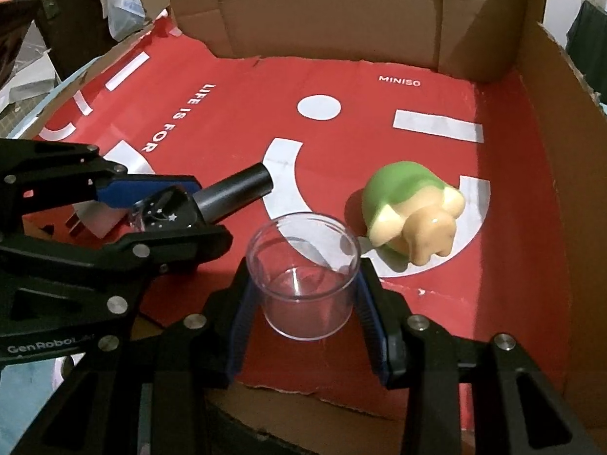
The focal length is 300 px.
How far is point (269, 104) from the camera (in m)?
0.23
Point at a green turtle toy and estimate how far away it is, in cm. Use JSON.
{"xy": [411, 212], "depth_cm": 11.1}
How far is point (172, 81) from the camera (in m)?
0.27
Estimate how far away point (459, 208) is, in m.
0.12
